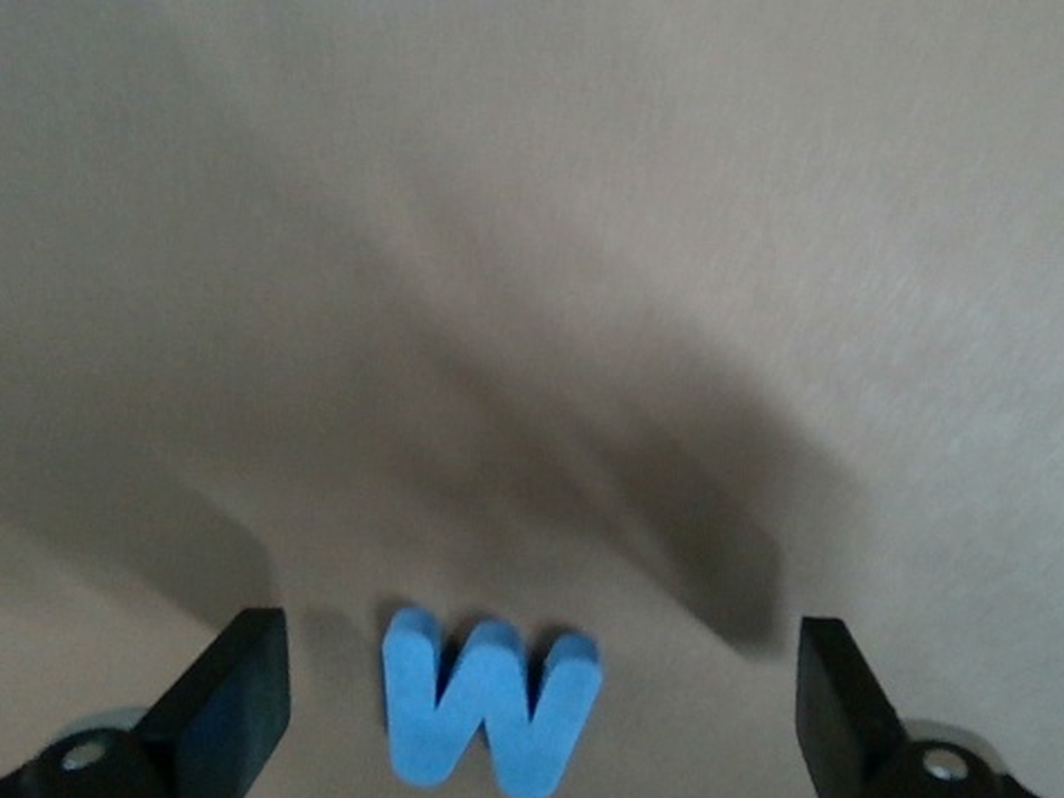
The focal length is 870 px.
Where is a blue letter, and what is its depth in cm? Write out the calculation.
Pixel: (530, 725)
Edge pixels: (384, 691), (585, 723)
Size in the image = sqrt((585 - 384)^2 + (723 - 691)^2) = 204 px
Real size ≈ 3.6 cm
Depth = focal length * real size / size in the image = 870 * 3.6 / 204 = 15.4 cm
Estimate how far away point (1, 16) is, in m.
0.130
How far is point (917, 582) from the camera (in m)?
0.155
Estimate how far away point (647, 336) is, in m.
0.143
